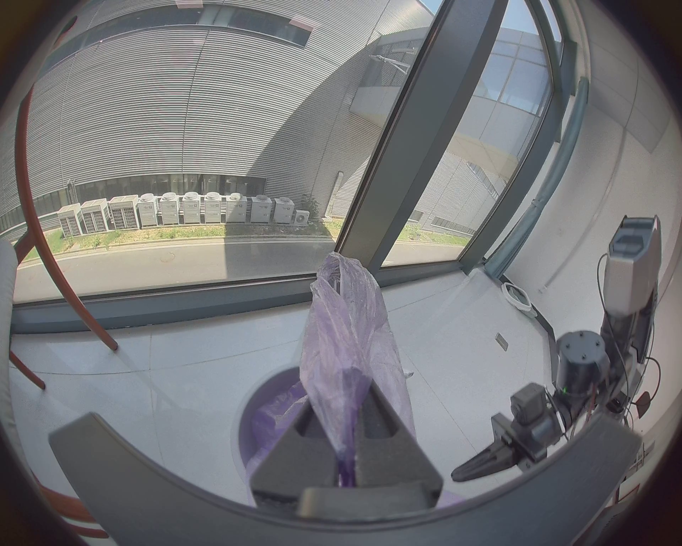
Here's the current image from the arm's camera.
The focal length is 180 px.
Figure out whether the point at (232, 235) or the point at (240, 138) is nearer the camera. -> the point at (240, 138)
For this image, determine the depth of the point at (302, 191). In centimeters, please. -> I'd say 48.0 centimeters.
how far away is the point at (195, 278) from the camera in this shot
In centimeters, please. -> 47.5 centimeters from the camera.
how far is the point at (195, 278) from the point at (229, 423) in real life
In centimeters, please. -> ~41.5 centimeters
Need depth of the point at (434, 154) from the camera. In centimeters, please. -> 37.7 centimeters or so.
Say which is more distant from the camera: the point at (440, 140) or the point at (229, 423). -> The point at (440, 140) sits farther back.
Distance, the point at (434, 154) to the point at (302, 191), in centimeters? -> Roughly 35.8 centimeters.
